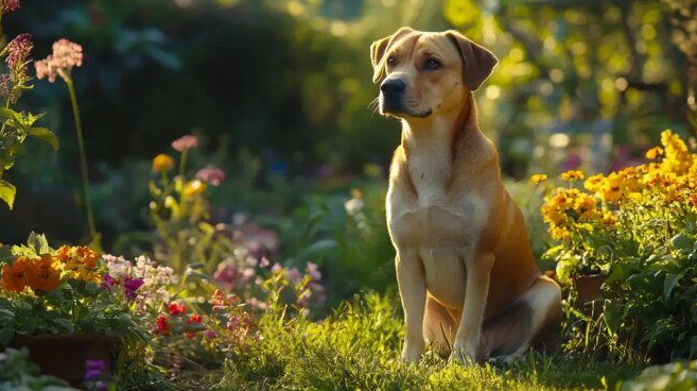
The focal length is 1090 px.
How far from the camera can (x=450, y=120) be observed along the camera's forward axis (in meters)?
4.99

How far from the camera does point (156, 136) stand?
11.5 m

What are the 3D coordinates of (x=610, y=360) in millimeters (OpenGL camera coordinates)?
(1194, -752, -5001)

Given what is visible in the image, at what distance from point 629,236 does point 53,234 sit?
5.63m

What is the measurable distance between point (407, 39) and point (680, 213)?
1.46 metres

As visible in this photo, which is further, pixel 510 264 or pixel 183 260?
pixel 183 260

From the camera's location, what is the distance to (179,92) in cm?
1172

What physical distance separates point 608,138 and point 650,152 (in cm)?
514

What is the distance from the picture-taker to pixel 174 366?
5.43 meters

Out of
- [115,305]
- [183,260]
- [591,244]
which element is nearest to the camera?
[115,305]

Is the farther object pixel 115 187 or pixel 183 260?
pixel 115 187

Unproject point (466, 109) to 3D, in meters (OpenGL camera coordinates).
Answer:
(0.54, 0.39, -5.03)

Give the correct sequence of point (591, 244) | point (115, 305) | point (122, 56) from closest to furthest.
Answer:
point (115, 305) → point (591, 244) → point (122, 56)

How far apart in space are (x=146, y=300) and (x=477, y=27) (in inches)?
228

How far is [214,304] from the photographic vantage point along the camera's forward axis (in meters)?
5.60

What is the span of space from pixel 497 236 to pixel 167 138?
711 cm

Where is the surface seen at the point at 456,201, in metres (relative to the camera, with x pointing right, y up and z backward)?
(0.48, -0.03, -4.90)

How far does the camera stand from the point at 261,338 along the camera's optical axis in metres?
5.29

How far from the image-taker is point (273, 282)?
580cm

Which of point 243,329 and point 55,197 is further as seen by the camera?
point 55,197

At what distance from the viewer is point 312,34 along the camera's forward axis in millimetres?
12802

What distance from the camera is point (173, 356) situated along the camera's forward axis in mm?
5563

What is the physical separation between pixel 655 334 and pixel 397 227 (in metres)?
1.22
